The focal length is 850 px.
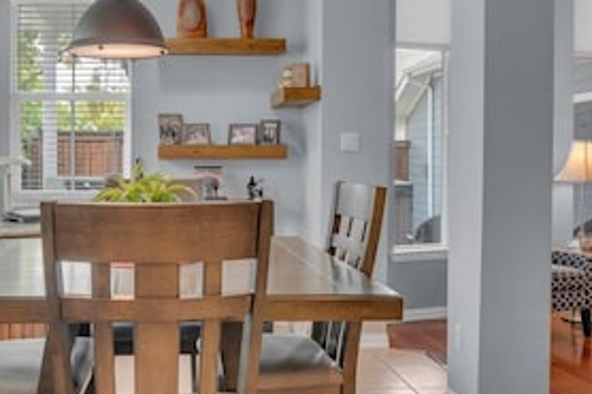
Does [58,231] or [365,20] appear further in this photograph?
[365,20]

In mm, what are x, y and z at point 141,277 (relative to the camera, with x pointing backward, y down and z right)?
(-1495, 145, -277)

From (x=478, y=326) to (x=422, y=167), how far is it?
9.57 feet

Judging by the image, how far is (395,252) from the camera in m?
6.14

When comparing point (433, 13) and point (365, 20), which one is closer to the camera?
point (365, 20)

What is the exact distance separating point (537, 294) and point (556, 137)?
3.12 metres

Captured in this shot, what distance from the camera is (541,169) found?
377cm

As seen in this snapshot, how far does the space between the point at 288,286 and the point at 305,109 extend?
379 cm

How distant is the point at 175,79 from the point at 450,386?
2831 millimetres

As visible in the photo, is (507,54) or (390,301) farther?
(507,54)

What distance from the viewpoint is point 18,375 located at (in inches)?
87.2

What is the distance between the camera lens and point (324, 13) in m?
5.36

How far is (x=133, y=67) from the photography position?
5715 mm

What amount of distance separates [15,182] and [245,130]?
5.23ft

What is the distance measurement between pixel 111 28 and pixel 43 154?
290 cm

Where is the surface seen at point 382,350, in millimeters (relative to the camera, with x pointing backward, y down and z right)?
(-5214, 940, 519)

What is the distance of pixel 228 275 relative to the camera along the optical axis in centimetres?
228

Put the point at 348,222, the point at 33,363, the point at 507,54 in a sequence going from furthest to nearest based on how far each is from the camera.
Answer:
the point at 507,54, the point at 348,222, the point at 33,363

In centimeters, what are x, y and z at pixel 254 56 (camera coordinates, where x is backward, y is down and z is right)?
(-580, -94, -29)

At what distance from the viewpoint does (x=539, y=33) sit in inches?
149

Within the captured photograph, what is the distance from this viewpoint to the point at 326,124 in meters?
5.35

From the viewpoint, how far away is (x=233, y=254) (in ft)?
5.04

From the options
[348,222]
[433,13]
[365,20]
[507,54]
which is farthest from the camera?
[433,13]
